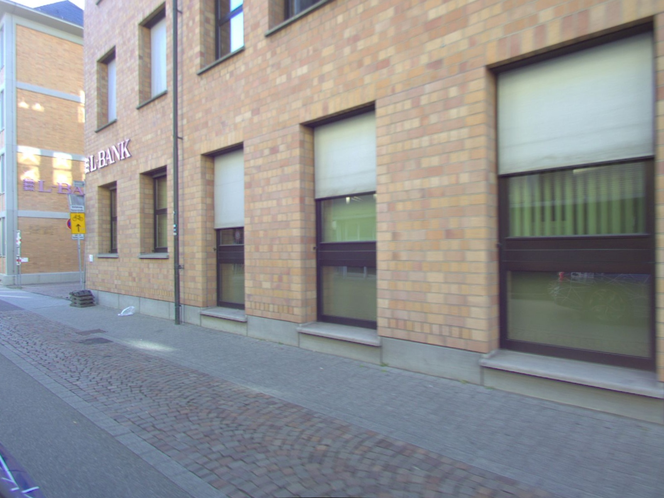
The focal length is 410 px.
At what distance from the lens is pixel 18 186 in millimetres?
21013

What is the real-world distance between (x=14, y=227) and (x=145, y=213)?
1517cm

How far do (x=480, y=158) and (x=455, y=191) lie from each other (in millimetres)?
451

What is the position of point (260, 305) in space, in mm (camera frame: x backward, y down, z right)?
(-7269, 965, -1255)

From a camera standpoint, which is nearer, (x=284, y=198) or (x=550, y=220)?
(x=550, y=220)

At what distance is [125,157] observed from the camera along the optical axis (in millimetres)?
11085

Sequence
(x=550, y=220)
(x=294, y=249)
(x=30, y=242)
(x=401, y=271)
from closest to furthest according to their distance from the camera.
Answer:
1. (x=550, y=220)
2. (x=401, y=271)
3. (x=294, y=249)
4. (x=30, y=242)

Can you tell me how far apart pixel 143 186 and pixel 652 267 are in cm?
1050

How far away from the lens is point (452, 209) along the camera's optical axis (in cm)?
488

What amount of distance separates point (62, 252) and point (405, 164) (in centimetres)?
2334

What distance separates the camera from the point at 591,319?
4369 mm

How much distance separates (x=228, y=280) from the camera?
8.97 m

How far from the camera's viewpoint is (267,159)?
23.4 ft

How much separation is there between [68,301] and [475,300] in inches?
555

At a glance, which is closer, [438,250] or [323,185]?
[438,250]

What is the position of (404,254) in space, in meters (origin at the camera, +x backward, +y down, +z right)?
(-5.30, 0.07, 0.92)

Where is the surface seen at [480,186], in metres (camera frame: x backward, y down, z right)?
(-4.64, -0.67, 1.66)

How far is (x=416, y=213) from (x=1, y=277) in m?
24.8

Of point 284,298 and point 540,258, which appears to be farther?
point 284,298

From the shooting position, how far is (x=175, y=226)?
8858mm

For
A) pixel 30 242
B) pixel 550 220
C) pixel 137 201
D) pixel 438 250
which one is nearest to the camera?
pixel 550 220

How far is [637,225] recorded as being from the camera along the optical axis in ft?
13.8

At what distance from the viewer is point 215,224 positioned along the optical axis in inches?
343
